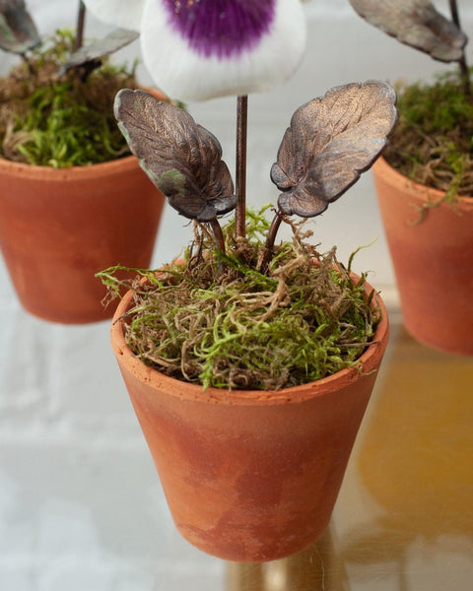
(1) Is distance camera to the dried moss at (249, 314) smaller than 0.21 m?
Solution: no
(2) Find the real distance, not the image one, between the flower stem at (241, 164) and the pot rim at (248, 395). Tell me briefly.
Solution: I get 0.063 m.
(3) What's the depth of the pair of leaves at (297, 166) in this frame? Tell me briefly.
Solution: Somewhere near 0.362 m.
